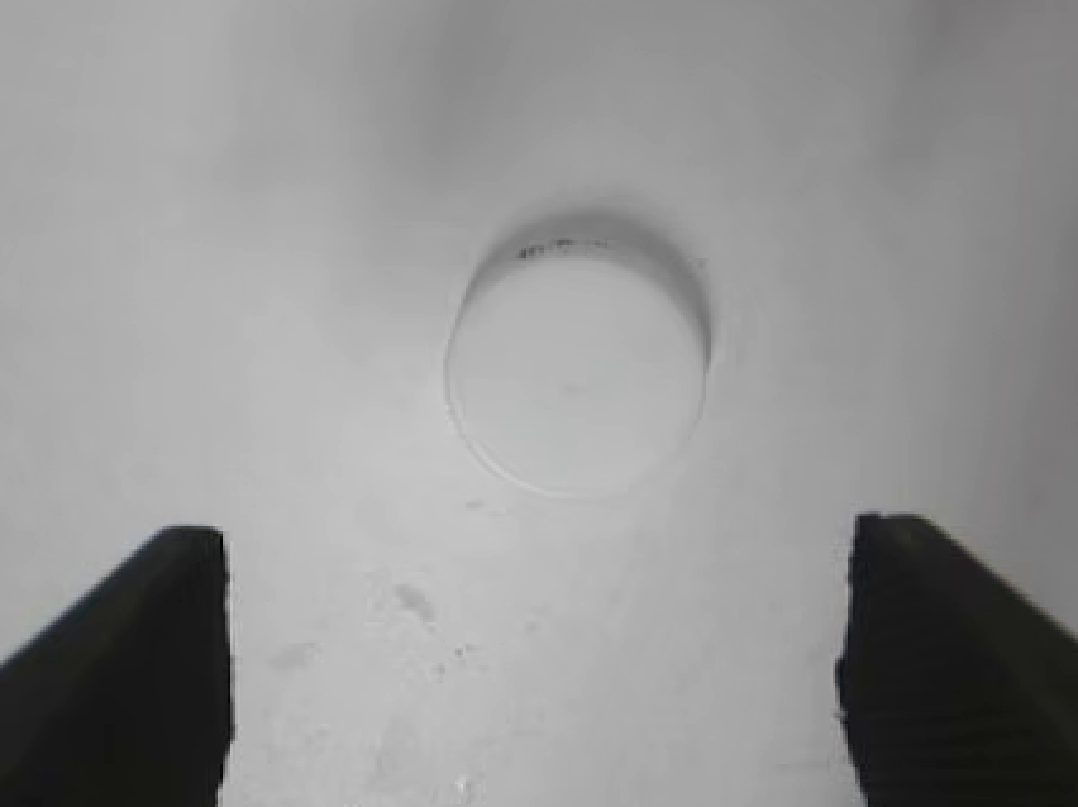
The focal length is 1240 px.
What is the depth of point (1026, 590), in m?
0.202
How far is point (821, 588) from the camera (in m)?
0.205
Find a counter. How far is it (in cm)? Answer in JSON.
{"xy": [44, 99], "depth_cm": 19.0}
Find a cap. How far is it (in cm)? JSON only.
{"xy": [578, 365], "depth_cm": 19.6}
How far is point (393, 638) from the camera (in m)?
0.215
